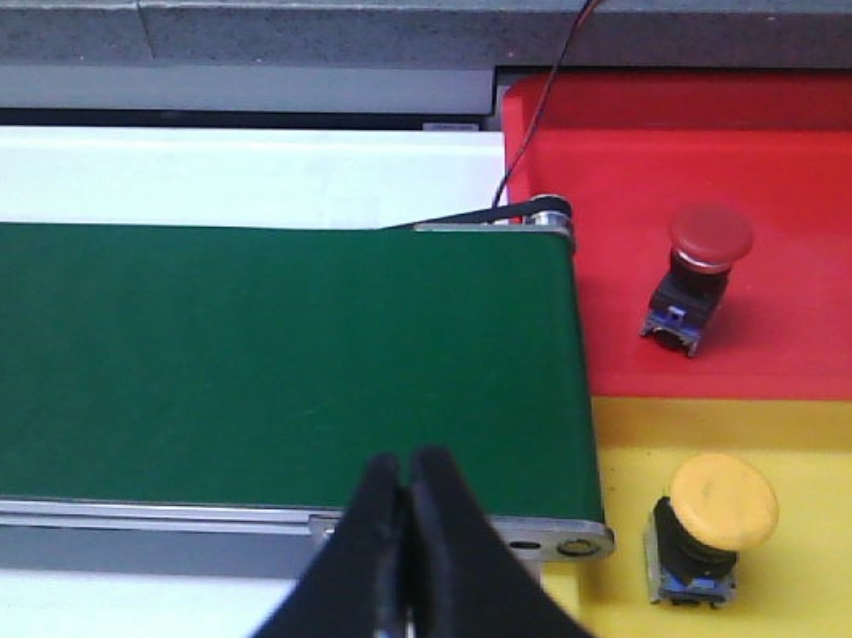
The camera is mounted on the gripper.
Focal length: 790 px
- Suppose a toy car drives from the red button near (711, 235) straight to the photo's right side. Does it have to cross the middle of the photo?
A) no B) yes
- A
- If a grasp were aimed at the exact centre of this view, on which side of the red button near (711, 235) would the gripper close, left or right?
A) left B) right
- A
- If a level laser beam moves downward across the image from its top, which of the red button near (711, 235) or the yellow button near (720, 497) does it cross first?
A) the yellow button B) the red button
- B
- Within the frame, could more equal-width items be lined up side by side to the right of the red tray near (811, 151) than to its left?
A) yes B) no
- B
